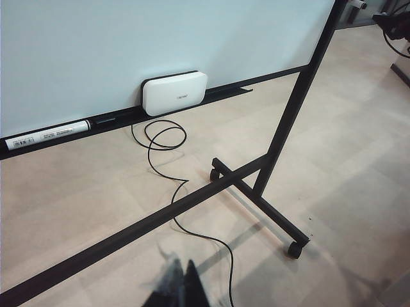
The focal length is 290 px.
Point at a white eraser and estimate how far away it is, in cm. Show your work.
Pixel: (174, 93)
Endpoints: (171, 75), (178, 110)
Apparent size = sqrt((178 - 171)^2 + (110 - 75)^2) = 36 px
True size ≈ 6.2 cm
Distance from the camera = focal length * true size / apparent size = 290 * 6.2 / 36 = 49.9 cm
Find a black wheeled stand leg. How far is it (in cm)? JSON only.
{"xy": [256, 199], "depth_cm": 119.4}
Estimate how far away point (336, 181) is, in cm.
151.9
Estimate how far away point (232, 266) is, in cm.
105.0
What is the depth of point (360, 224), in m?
1.310
